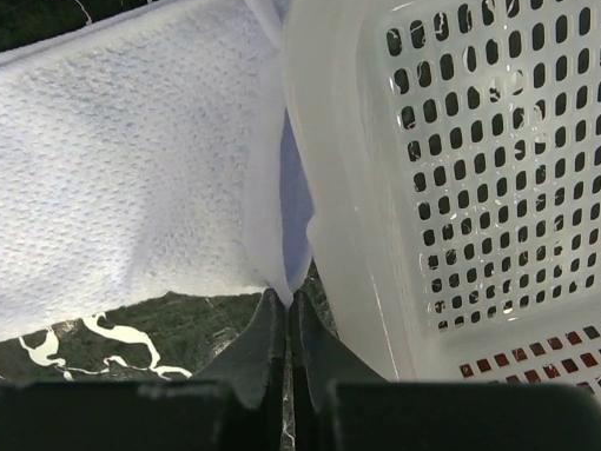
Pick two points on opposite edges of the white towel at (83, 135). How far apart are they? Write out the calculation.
Physical size ≈ 12.7 cm
Opposite edges: (66, 35), (112, 307)
Apparent size = sqrt((112 - 66)^2 + (307 - 35)^2) = 276 px
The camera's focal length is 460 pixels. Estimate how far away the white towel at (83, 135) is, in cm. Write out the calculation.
Depth = focal length * physical size / apparent size = 460 * 12.7 / 276 = 21.2 cm
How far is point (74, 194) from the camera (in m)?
0.198
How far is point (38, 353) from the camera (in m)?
0.249
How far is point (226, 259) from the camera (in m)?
0.221
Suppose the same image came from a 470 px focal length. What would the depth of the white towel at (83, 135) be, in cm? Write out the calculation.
Depth = focal length * physical size / apparent size = 470 * 12.7 / 276 = 21.6 cm
